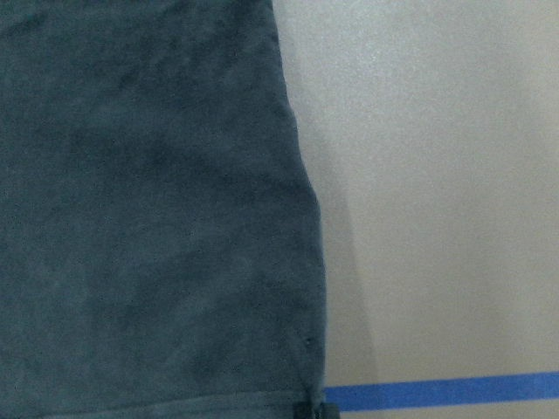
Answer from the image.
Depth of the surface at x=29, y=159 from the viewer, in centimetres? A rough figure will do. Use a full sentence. The surface at x=29, y=159 sits 19 cm from the camera.
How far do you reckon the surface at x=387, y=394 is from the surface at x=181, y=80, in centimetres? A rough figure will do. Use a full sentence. The Euclidean distance from the surface at x=387, y=394 to the surface at x=181, y=80 measures 16 cm.
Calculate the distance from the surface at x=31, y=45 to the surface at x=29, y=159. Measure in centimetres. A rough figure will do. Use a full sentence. The surface at x=29, y=159 lies at a distance from the surface at x=31, y=45 of about 6 cm.
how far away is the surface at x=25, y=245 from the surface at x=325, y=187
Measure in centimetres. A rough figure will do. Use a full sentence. The distance separating the surface at x=325, y=187 and the surface at x=25, y=245 is roughly 14 cm.
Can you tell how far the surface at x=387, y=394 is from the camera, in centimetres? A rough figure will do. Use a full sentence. The depth of the surface at x=387, y=394 is 16 cm.
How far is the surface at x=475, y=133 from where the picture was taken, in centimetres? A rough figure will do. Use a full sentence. The estimated depth of the surface at x=475, y=133 from the camera is 18 cm.
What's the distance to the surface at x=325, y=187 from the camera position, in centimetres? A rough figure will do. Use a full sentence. From the lens, the surface at x=325, y=187 is about 18 cm away.
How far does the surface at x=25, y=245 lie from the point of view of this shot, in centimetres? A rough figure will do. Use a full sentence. The surface at x=25, y=245 sits 18 cm from the camera.
